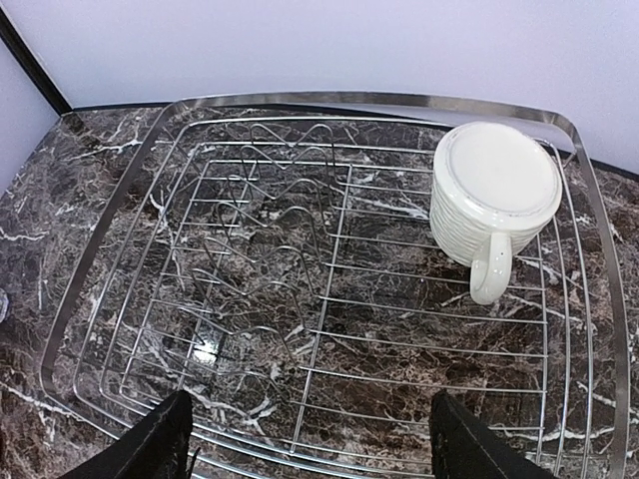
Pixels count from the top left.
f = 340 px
- closer one (the surface at (198,163), the surface at (215,445)): The surface at (215,445)
- point-to-point distance the surface at (575,38)–the surface at (563,400): 36.3 cm
- front-most of the surface at (172,223), the surface at (226,375): The surface at (226,375)
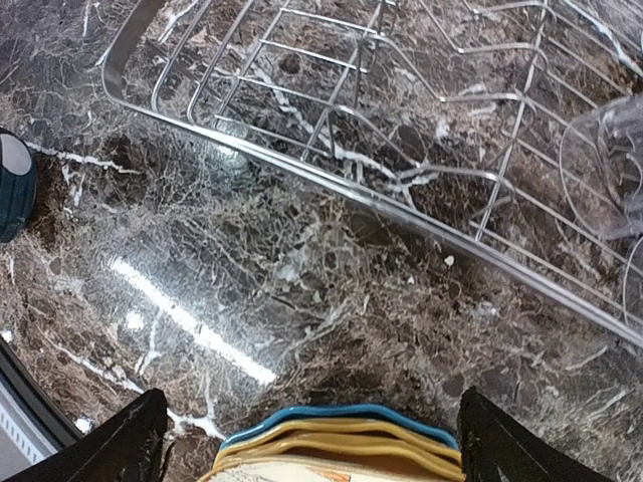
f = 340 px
- point-to-point distance the surface at (306,142)–the surface at (540,70): 18.7 cm
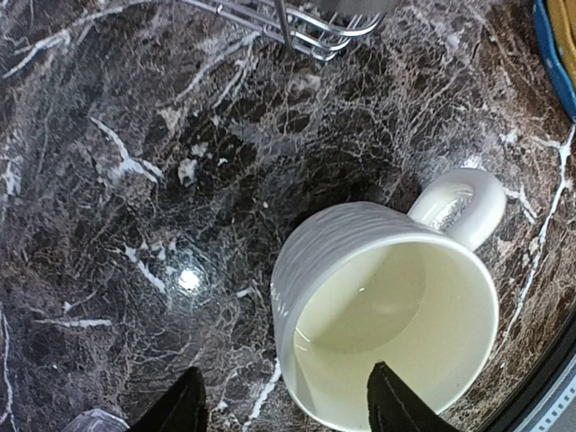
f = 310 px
- point-to-point distance the surface at (217,49)–the surface at (427,294): 20.3 cm
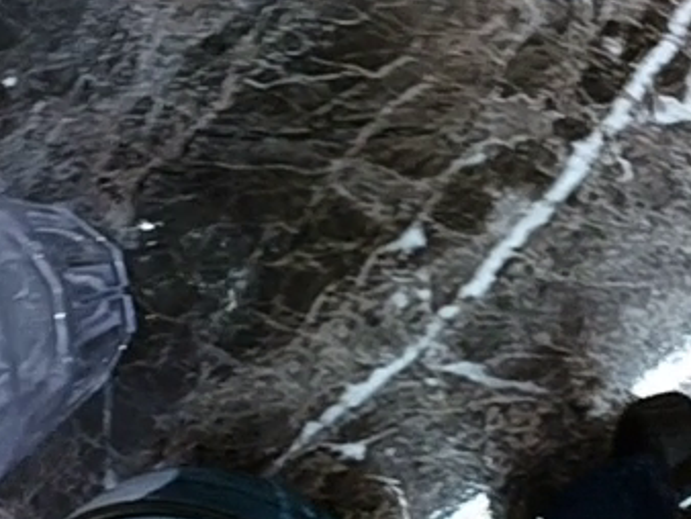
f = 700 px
- point-to-point distance the surface at (358,309)–the surface at (285,352): 2.8 cm
